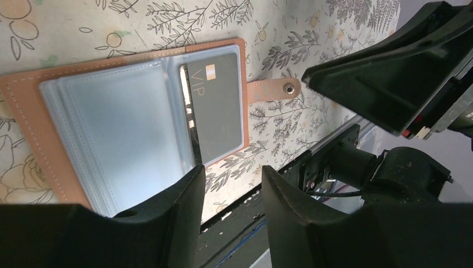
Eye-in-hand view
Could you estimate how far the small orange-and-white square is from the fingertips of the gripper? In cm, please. Approximately 7.9 cm
